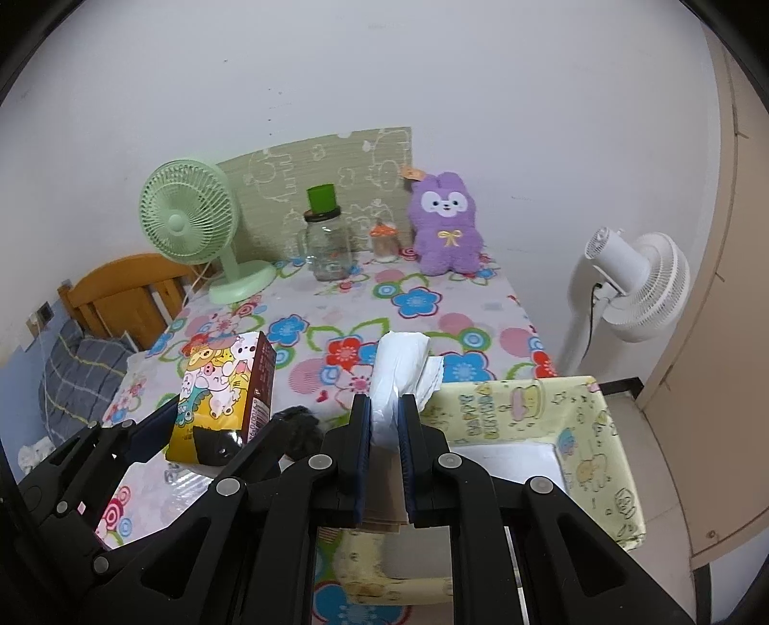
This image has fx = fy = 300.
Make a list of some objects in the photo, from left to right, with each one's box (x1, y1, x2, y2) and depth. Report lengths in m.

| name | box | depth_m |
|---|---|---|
| green desk fan | [139, 160, 276, 304] | 0.401 |
| green patterned board | [219, 127, 412, 262] | 0.591 |
| glass jar | [298, 206, 353, 281] | 0.534 |
| small orange-lidded jar | [369, 220, 400, 262] | 0.597 |
| purple plush toy | [408, 172, 483, 275] | 0.524 |

